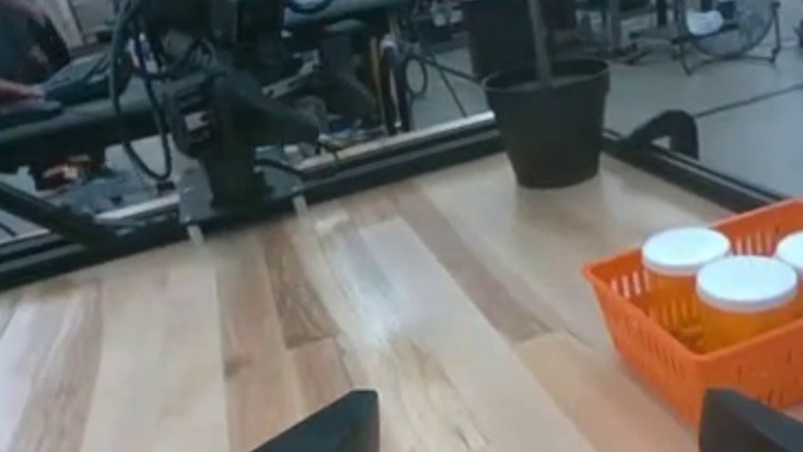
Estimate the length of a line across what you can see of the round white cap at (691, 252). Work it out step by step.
Real size ≈ 4.2 cm
Endpoints: (642, 252), (727, 252)
Size in pixels = 727 − 642 = 85 px
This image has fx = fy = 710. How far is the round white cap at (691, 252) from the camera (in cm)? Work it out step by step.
Distance from the camera = focal length × real size ÷ size in pixels = 710 × 4.2 ÷ 85 = 35.1 cm
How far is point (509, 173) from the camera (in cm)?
72.3
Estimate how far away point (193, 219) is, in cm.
68.8
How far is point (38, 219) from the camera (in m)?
0.66
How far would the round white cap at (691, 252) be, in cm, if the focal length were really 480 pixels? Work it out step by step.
Distance from the camera = focal length × real size ÷ size in pixels = 480 × 4.2 ÷ 85 = 23.7 cm
